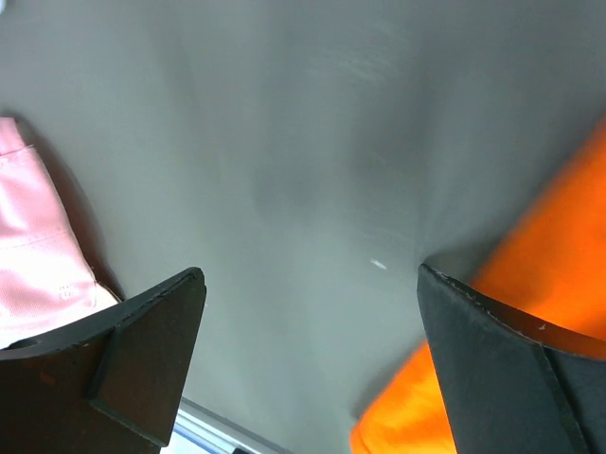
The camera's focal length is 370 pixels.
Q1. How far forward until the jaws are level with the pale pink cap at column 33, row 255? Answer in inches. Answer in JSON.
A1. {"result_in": 2.7}

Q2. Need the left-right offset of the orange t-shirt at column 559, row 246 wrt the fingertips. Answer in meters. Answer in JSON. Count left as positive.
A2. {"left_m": -0.077}

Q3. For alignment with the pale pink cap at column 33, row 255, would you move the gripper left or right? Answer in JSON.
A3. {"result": "left"}

